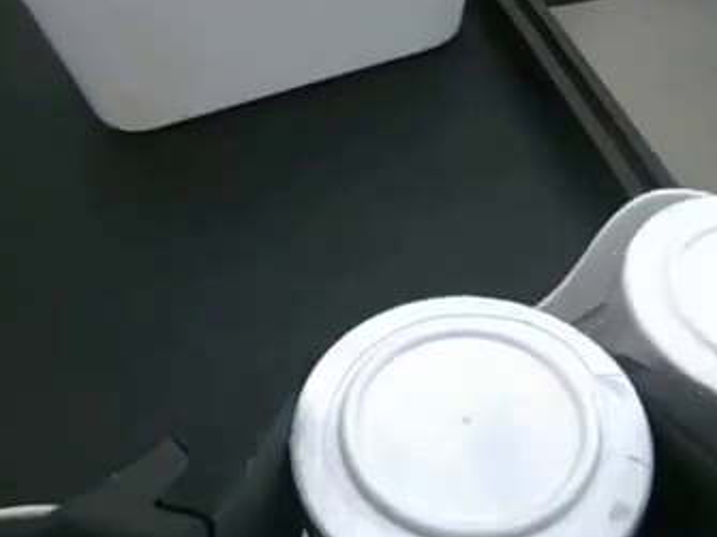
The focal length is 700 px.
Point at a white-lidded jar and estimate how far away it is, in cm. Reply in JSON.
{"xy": [471, 446], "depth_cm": 8.4}
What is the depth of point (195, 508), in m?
0.061
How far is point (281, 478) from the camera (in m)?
0.082
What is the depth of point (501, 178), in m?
0.291
